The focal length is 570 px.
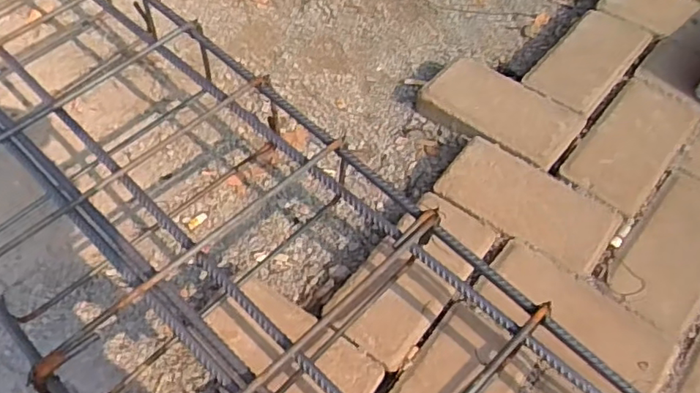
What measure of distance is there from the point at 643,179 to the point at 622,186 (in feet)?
0.108

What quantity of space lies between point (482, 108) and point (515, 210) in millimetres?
169

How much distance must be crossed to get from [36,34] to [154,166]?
14.63 inches

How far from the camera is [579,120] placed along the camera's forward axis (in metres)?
0.775

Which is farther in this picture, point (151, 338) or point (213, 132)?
point (213, 132)

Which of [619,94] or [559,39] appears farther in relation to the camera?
[559,39]

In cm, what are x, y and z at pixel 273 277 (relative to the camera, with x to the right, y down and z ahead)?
(-9.4, 10.0, 70.2)

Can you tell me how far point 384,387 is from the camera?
598mm

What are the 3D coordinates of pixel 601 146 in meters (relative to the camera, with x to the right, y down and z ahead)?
(0.331, -0.067, 0.753)

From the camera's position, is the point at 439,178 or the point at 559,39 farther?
the point at 559,39

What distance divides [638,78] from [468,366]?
0.506m

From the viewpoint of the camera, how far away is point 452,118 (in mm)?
817

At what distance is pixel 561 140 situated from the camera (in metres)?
0.755

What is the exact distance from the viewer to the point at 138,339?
0.675 m

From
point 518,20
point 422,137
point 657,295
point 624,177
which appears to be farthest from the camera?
point 518,20

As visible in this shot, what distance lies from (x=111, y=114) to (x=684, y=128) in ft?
2.672

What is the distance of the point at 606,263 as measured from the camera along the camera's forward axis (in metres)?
0.671

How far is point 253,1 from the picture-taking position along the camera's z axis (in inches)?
39.38

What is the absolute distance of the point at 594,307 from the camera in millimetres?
649

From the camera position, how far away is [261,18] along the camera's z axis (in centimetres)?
97.2

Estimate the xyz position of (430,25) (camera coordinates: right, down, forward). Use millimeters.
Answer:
(135, -288, 959)

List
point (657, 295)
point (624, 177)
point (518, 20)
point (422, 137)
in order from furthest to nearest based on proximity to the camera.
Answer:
1. point (518, 20)
2. point (422, 137)
3. point (624, 177)
4. point (657, 295)

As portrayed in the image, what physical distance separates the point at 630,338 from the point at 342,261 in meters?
0.337
